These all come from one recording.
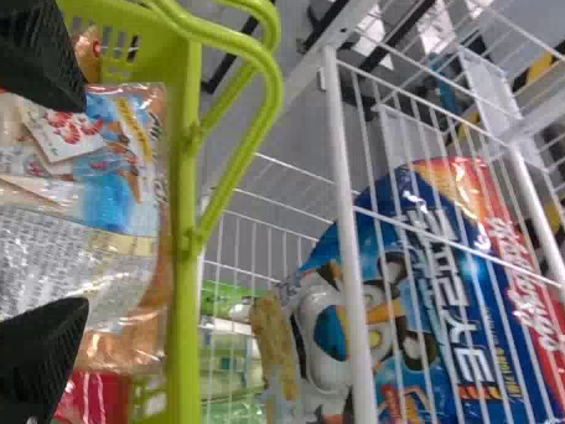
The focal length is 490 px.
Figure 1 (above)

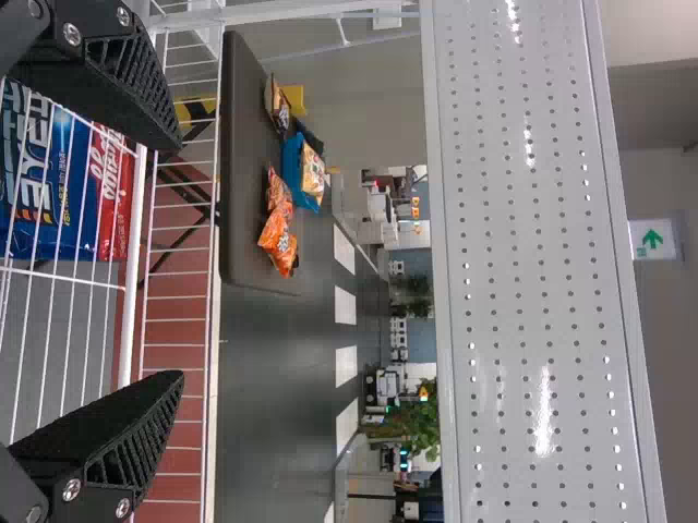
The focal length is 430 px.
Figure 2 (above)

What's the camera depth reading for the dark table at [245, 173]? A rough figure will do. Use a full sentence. Measured from the camera, the dark table at [245, 173] is 130 centimetres away.
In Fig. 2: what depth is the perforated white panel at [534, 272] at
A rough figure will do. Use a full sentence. Seen from the camera, the perforated white panel at [534, 272] lies at a depth of 43 centimetres.
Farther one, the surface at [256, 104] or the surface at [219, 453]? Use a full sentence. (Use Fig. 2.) Comparing the surface at [256, 104] with the surface at [219, 453], the object at greater depth is the surface at [219, 453].
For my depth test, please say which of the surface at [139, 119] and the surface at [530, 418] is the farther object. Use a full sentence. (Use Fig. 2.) Between the surface at [139, 119] and the surface at [530, 418], the greater distance from the camera belongs to the surface at [530, 418].
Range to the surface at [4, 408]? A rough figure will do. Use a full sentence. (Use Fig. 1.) The surface at [4, 408] sits 12 centimetres from the camera.
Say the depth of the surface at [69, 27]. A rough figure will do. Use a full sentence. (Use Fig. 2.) From where the picture was taken, the surface at [69, 27] is about 9 centimetres away.
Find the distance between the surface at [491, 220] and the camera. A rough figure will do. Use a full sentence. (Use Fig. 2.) The distance from the camera to the surface at [491, 220] is 44 centimetres.
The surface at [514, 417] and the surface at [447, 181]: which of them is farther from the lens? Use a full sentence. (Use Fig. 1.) Of the surface at [514, 417] and the surface at [447, 181], the camera is farther from the surface at [447, 181].
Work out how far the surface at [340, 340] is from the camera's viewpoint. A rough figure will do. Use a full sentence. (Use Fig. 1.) The surface at [340, 340] sits 48 centimetres from the camera.
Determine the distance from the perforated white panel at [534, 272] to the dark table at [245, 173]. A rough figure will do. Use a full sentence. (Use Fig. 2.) The direct distance between the perforated white panel at [534, 272] and the dark table at [245, 173] works out to 104 centimetres.
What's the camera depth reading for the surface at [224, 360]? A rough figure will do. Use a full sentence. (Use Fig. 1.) The range from the camera to the surface at [224, 360] is 76 centimetres.
